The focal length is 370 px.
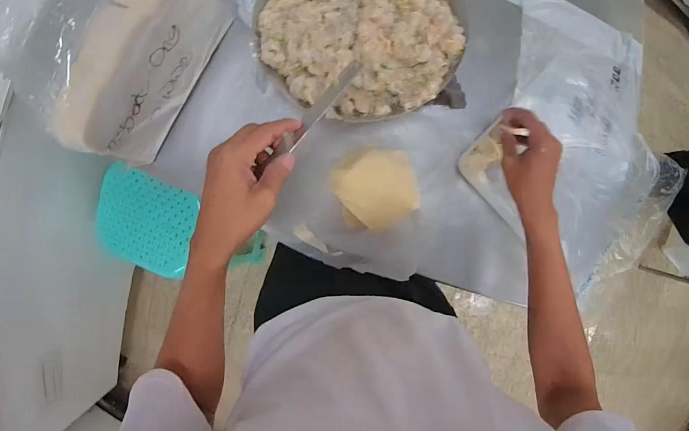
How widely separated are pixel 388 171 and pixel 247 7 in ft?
1.055

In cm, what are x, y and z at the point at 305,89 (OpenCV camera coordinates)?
(-5.1, -15.9, 44.9)

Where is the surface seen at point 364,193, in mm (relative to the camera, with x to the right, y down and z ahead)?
(26, -28, 474)

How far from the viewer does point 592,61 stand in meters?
0.511

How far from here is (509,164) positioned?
1.321 feet

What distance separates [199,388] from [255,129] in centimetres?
28.4

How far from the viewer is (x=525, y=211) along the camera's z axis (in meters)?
0.388

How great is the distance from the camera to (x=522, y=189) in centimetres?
38.9

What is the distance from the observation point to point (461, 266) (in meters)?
0.577

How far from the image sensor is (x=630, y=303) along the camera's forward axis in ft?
4.795

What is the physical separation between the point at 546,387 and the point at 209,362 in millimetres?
390

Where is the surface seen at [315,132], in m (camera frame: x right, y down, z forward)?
(-0.043, -0.119, 0.520)

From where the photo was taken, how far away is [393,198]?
48.3 centimetres

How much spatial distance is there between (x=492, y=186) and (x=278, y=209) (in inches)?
12.37

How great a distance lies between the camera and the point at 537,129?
1.244 ft

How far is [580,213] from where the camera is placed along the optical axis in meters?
0.526
